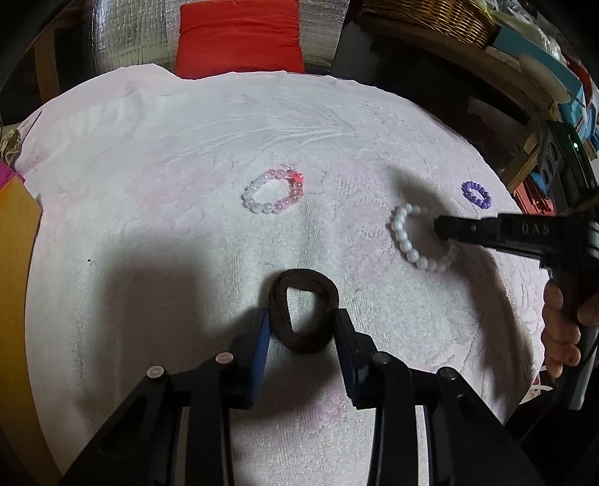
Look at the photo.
> How far into the scene is the pale pink towel @ column 149, row 186, counting from the camera in millimetres?
164 millimeters
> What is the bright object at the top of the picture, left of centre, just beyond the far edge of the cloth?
A red cushion
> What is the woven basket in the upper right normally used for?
It is normally used for storing or carrying things.
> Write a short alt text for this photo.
A gripper's jaws close around a dark ring on a pale cloth, with beaded bracelets lying nearby and a hand holding a second black device at the right.
